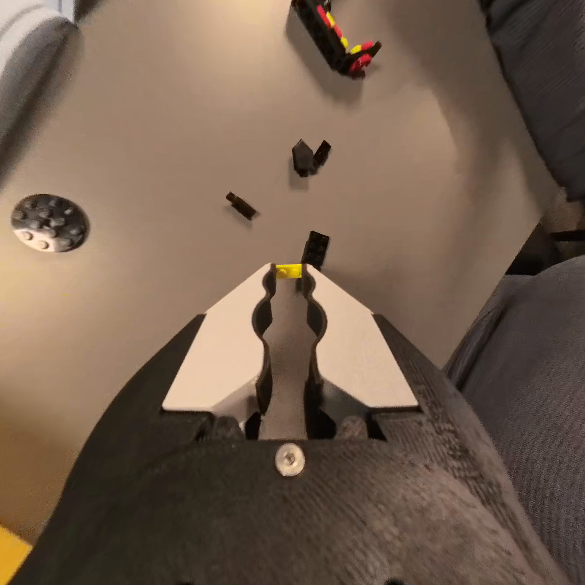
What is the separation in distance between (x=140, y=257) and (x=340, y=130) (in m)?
0.179

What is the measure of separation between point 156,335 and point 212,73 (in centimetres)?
17.8

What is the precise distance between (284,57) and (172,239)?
15.3 cm

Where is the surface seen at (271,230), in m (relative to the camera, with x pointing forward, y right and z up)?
(0.186, -0.016, 0.047)

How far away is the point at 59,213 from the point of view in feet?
0.459

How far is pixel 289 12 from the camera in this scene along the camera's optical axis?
174 mm

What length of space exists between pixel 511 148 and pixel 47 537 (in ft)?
1.341

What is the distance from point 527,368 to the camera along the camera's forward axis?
21.6 centimetres

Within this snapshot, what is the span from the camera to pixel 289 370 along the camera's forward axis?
203 millimetres

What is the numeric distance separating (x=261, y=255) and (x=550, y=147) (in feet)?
1.128

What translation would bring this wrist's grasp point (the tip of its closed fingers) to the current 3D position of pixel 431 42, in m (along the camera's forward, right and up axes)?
(0.065, 0.123, 0.207)

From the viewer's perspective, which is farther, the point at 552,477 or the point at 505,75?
the point at 505,75

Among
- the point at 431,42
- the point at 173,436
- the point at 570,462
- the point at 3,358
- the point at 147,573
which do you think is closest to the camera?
the point at 147,573

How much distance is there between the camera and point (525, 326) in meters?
0.240

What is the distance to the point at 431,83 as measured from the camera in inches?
8.74

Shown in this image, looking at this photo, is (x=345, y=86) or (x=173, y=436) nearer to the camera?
(x=173, y=436)

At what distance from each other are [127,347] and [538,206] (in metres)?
0.443

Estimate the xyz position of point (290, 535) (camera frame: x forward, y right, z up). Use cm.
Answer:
(4.1, 0.0, -4.0)

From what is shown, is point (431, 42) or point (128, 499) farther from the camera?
point (431, 42)

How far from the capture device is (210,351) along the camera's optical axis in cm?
7.9

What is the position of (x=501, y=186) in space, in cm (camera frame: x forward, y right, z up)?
(26.6, 22.6, 11.4)

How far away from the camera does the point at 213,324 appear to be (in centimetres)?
9.0

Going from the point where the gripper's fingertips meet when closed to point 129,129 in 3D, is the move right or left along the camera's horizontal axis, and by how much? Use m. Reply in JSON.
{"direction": "left", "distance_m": 0.100}

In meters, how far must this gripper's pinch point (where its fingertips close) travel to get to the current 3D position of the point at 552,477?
0.230

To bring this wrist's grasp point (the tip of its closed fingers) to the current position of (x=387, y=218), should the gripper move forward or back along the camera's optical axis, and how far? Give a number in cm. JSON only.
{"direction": "forward", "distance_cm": 6.9}

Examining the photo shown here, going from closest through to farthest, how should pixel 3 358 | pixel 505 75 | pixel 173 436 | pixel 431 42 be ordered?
pixel 173 436 → pixel 3 358 → pixel 431 42 → pixel 505 75

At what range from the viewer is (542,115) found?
255mm
